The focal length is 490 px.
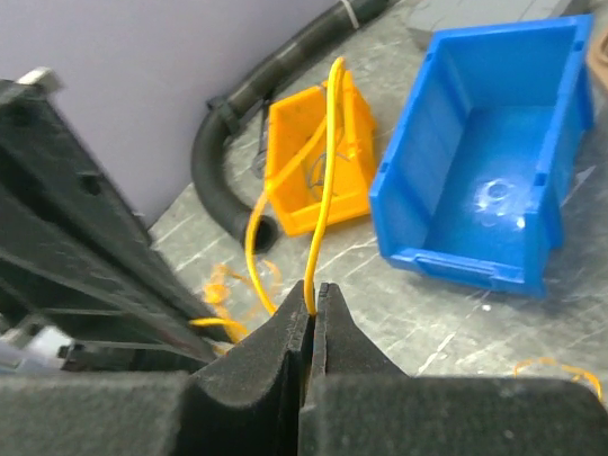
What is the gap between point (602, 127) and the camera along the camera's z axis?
1.547ft

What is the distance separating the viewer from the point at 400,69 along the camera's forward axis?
673 mm

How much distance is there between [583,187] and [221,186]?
46.4 centimetres

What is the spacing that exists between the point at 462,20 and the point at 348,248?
31.1 cm

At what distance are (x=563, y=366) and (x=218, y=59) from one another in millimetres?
652

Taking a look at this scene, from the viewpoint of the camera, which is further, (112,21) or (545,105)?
(112,21)

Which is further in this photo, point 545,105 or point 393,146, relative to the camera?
point 545,105

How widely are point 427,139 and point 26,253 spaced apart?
40.5cm

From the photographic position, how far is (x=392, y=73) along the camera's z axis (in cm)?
67.7

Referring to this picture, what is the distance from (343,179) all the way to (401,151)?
0.552ft

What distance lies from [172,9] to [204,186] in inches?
10.21

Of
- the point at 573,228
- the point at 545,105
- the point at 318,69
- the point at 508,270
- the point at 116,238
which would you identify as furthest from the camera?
the point at 318,69

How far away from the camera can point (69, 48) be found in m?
0.670

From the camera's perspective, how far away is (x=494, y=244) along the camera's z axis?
1.559 feet

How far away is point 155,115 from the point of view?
0.777 metres

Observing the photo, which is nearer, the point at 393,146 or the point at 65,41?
the point at 393,146

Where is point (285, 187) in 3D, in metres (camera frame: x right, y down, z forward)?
(-0.022, -0.050, 0.604)

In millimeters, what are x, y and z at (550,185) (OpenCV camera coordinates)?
(195, -34, 373)

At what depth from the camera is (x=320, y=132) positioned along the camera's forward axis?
0.666 metres

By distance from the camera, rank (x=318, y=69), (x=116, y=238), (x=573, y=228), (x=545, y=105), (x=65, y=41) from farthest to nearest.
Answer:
(x=318, y=69)
(x=65, y=41)
(x=545, y=105)
(x=573, y=228)
(x=116, y=238)

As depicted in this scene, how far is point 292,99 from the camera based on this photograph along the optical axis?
25.12 inches

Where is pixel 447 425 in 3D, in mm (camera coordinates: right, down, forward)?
(9, 13, 31)

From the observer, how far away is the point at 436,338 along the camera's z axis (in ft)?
1.531
